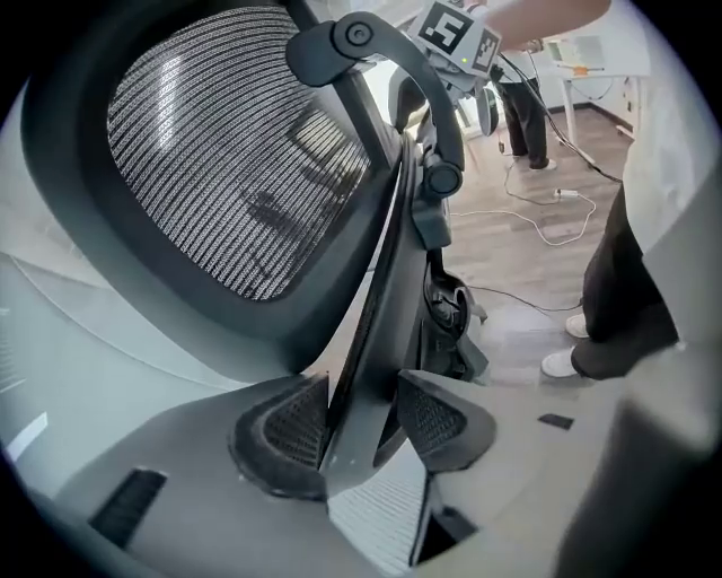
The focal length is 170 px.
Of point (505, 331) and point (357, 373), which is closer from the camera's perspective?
point (357, 373)

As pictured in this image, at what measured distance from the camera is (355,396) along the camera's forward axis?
0.081 m

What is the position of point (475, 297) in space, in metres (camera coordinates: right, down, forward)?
(0.714, 0.057, 0.950)

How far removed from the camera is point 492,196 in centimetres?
114.6

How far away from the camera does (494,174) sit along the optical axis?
1216 mm

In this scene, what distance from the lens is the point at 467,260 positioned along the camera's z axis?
43.04 inches

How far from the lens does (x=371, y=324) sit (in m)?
0.095

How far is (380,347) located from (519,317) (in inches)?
41.77

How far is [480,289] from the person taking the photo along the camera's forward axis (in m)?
0.950

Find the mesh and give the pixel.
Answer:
(225, 169)

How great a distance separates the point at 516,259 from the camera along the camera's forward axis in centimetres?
85.5

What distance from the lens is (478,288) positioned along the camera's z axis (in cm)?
95.8

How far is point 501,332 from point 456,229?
0.888m

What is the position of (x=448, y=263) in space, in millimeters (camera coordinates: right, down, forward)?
(652, -186, 1189)

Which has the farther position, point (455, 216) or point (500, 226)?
point (455, 216)

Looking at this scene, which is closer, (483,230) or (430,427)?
(430,427)

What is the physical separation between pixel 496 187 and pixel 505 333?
128.3 centimetres

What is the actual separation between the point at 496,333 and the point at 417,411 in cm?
102.0
